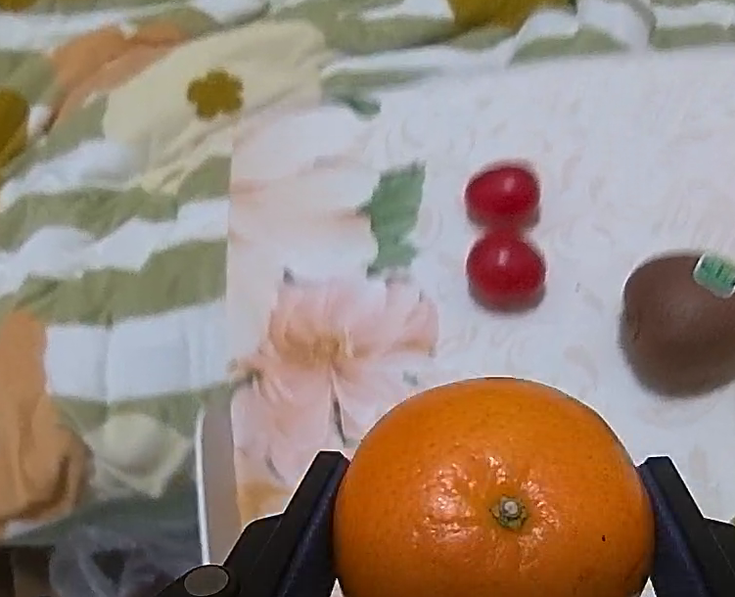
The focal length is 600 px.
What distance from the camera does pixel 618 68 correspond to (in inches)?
13.29

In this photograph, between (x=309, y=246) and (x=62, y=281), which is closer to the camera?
(x=309, y=246)

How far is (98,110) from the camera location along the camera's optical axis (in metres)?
0.664

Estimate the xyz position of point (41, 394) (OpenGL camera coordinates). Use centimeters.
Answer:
(-31.6, -8.6, -51.1)

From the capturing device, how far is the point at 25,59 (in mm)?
756

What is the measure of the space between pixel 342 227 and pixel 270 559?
22.7 centimetres

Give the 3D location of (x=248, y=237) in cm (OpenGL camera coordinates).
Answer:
(-6.1, 3.1, -30.2)

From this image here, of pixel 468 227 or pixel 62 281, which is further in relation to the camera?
pixel 62 281

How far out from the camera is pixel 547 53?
553 millimetres

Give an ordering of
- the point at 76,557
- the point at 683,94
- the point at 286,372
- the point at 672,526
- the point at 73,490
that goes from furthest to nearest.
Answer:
1. the point at 76,557
2. the point at 73,490
3. the point at 683,94
4. the point at 286,372
5. the point at 672,526

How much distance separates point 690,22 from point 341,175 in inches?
25.45

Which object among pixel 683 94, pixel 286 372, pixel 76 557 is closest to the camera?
pixel 286 372

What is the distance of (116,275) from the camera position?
572mm

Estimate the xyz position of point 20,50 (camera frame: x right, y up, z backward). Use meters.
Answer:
(-0.565, 0.377, -0.776)

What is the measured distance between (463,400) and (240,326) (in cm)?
18.8

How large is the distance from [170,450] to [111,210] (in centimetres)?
28.2

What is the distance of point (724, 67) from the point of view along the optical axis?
328 mm

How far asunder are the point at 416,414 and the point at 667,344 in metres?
0.141

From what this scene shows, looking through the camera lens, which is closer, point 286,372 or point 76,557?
point 286,372

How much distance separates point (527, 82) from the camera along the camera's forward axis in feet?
1.114

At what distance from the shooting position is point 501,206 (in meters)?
0.268

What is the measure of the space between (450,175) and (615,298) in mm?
107

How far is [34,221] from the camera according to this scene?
0.627m
